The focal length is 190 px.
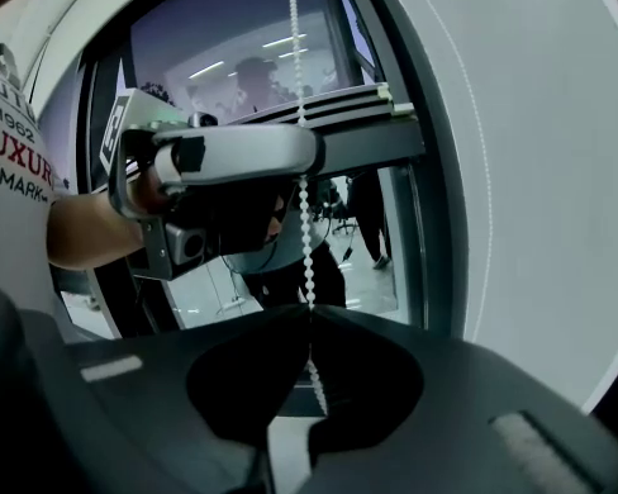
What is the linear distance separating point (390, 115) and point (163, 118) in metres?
0.31

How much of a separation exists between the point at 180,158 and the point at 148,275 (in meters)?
0.11

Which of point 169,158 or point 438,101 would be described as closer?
point 169,158

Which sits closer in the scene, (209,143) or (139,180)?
(209,143)

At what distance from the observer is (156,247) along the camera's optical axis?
125mm

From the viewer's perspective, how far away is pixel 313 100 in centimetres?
25.4

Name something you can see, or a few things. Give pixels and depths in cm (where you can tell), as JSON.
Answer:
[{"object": "rail", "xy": [353, 114], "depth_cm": 24.8}, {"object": "bead chain", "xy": [302, 191]}]

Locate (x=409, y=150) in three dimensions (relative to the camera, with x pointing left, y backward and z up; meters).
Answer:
(-0.168, -0.265, 0.155)

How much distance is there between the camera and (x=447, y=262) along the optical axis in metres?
0.31

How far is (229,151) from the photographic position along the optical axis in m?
0.09

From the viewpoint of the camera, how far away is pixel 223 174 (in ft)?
0.29

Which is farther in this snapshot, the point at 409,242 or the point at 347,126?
the point at 409,242

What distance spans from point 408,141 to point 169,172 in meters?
0.33

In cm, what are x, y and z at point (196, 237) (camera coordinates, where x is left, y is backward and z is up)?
(8.8, -13.8, 0.5)

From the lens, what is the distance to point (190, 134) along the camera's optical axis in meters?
0.08

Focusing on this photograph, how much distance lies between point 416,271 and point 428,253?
11.6cm

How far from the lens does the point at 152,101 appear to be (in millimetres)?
91

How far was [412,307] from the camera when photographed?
52.0 centimetres
